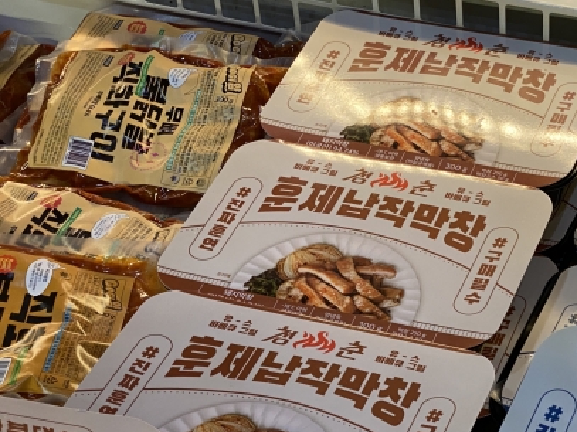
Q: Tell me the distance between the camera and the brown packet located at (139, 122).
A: ~99.7 cm
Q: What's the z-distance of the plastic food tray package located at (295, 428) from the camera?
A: ~82.3 cm
